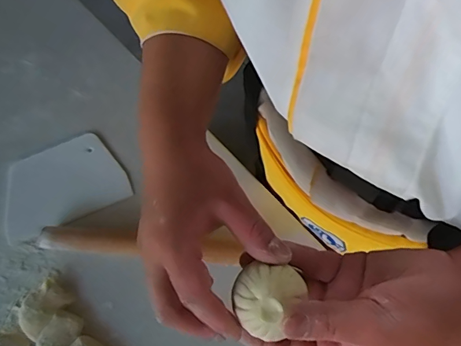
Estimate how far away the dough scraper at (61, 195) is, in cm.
51.3
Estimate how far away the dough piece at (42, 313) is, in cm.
45.0
